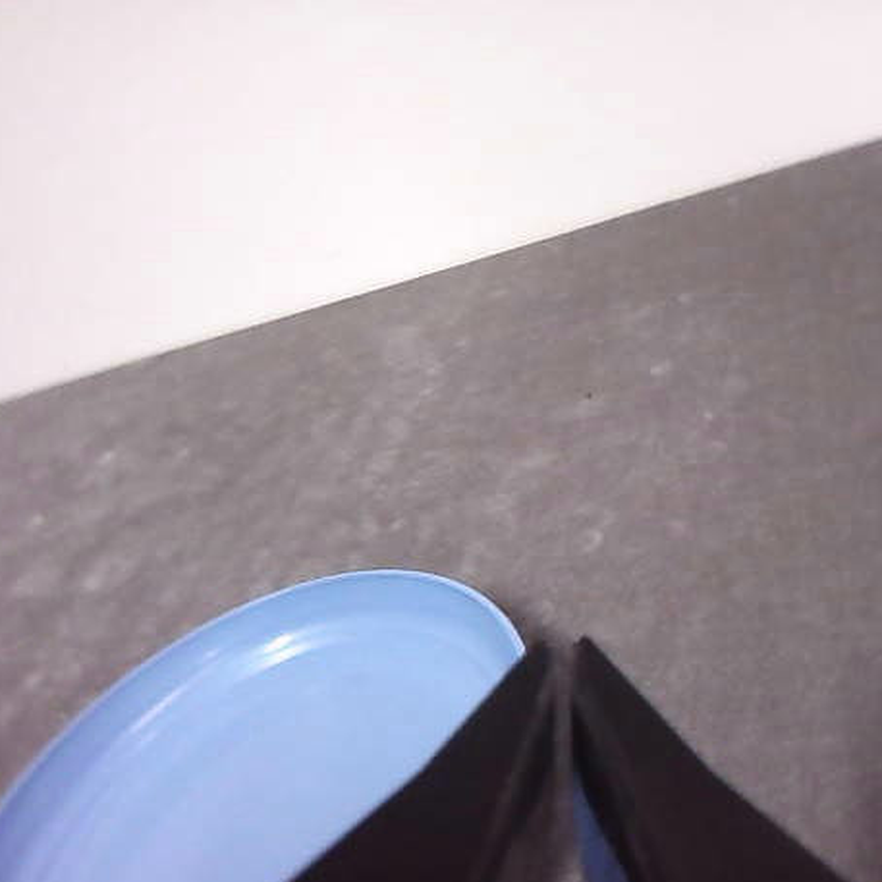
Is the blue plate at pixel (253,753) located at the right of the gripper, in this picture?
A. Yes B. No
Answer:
B
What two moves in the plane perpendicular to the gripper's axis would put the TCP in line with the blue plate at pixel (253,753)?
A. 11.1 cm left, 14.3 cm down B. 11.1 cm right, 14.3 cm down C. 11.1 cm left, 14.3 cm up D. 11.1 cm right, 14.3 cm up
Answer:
A
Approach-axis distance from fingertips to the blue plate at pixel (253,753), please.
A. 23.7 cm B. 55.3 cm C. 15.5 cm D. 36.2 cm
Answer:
C
